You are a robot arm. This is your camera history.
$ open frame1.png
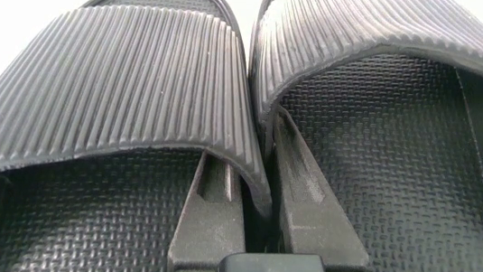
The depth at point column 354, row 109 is 5.0 inches.
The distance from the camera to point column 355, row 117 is 4.9 inches.
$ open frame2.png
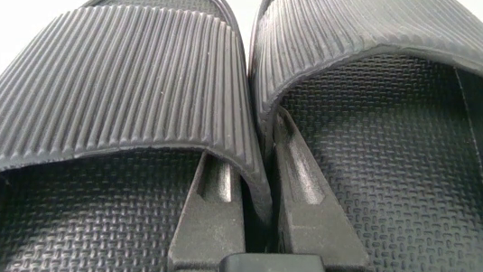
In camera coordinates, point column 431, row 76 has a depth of 5.0 inches.
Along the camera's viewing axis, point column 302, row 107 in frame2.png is 4.7 inches out.
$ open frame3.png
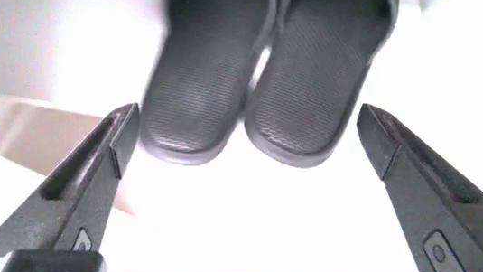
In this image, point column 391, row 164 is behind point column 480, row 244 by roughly 1.4 inches.
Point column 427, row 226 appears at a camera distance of 3.5 inches.
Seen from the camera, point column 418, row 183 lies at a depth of 3.6 inches.
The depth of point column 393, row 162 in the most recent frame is 4.1 inches.
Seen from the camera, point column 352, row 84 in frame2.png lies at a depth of 5.1 inches.
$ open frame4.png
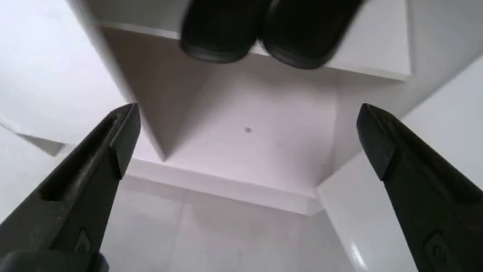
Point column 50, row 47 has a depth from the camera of 8.4 inches.
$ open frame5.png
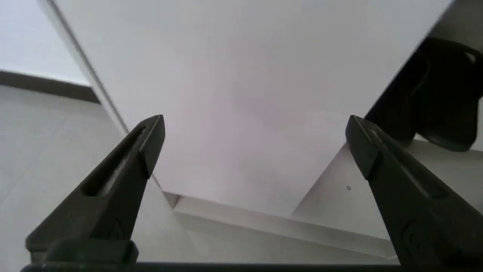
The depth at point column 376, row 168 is 3.9 inches.
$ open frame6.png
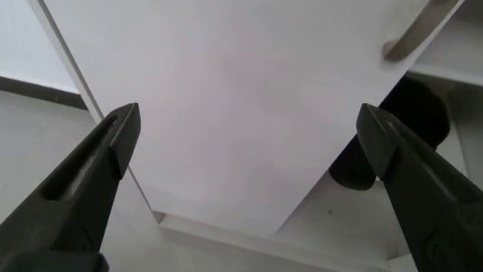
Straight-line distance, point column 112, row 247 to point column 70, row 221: 25.3 inches.
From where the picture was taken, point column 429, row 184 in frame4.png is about 3.3 inches away.
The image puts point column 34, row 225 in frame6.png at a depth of 2.6 inches.
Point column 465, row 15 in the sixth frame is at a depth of 11.5 inches.
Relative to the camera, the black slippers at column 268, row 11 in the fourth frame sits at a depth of 10.1 inches.
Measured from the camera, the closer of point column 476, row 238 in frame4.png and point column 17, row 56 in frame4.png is point column 476, row 238 in frame4.png.
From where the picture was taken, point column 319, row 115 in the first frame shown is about 4.9 inches away.
